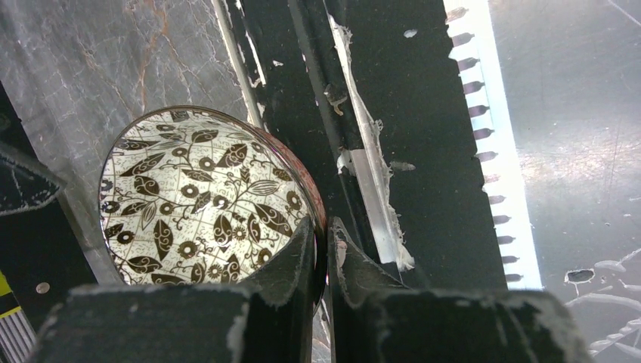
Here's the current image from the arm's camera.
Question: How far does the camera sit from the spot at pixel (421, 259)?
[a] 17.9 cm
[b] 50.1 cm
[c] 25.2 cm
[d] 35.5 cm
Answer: a

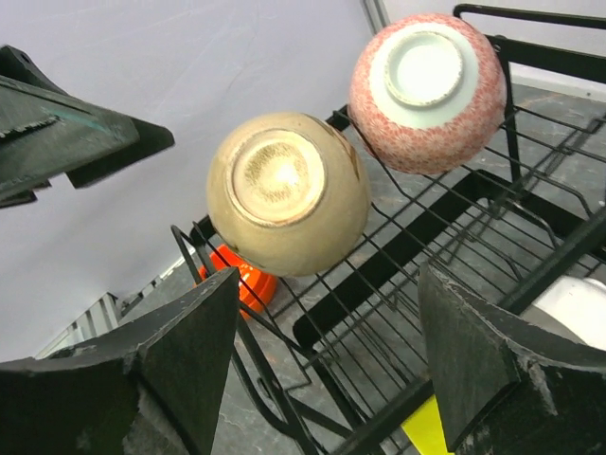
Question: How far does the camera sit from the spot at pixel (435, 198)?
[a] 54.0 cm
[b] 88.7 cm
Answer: a

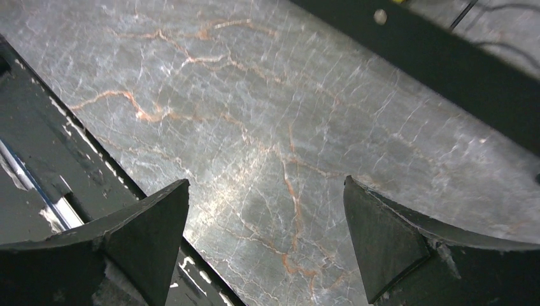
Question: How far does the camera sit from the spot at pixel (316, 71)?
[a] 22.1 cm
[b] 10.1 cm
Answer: a

